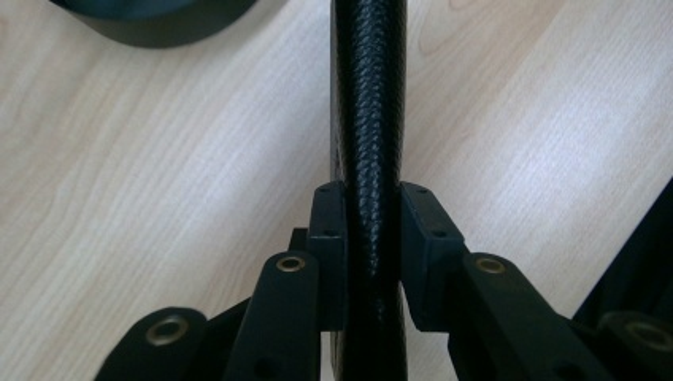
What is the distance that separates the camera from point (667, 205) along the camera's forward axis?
0.561 feet

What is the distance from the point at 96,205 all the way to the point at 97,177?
0.02 m

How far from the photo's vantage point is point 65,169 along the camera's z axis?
0.655ft

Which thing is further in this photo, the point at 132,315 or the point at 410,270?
the point at 132,315

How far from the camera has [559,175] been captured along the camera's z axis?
0.579 feet

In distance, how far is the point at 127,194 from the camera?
0.20 m

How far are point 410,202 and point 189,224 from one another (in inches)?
5.65

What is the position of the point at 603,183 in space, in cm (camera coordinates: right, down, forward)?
(13.6, -0.4, 17.5)

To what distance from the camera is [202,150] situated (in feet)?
0.63

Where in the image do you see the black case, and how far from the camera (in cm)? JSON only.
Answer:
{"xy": [369, 119], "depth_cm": 9.3}

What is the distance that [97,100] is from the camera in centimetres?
20.0

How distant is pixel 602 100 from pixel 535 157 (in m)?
0.04

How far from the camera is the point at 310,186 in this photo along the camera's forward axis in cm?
18.7

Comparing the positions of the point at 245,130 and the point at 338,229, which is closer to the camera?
the point at 338,229

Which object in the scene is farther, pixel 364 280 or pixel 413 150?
pixel 413 150

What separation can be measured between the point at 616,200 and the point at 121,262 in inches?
10.53

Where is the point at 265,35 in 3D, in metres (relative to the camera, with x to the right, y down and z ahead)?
(-0.040, -0.088, 0.194)

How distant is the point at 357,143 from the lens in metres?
0.09
